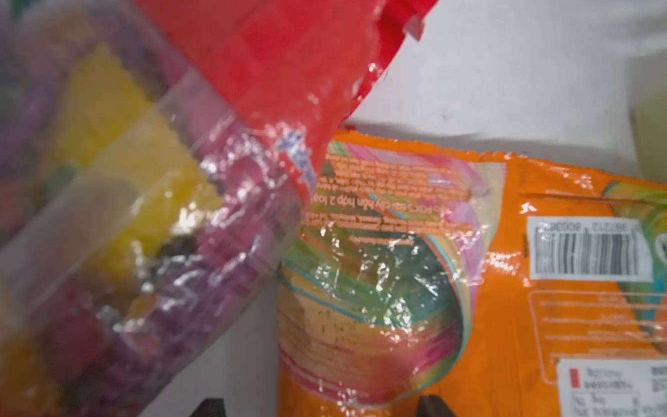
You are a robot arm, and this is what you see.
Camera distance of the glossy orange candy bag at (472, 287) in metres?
0.104
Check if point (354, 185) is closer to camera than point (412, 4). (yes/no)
no
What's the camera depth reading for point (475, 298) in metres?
0.104
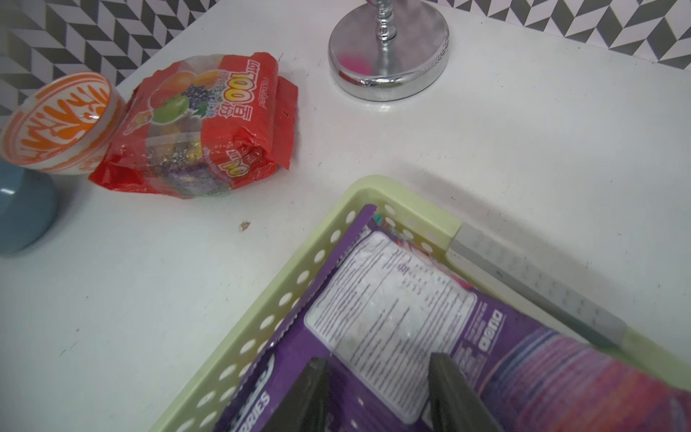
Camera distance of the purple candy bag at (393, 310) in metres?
0.118
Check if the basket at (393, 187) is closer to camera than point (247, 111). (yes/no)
yes
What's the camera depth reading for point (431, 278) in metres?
0.124
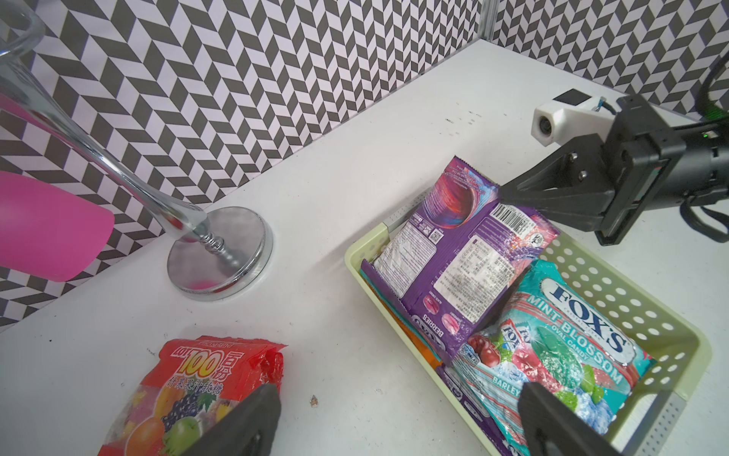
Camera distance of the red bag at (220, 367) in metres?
0.283
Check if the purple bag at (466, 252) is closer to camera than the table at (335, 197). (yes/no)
yes
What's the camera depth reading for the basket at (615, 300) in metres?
0.271
